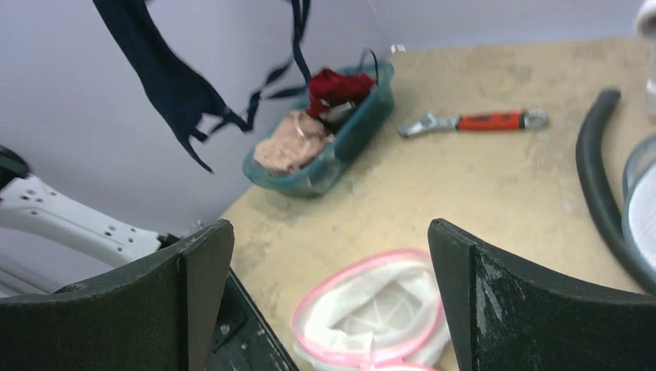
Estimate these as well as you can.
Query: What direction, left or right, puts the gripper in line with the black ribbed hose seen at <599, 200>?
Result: right
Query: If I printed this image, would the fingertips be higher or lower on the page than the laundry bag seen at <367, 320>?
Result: higher
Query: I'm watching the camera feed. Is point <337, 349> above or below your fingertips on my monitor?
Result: below
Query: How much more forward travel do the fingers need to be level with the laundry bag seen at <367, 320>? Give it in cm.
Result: about 5.2 cm
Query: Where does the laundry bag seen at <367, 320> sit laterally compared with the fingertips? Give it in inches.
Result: right: 1.7 in
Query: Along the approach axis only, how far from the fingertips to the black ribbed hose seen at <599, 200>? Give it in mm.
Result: about 131 mm
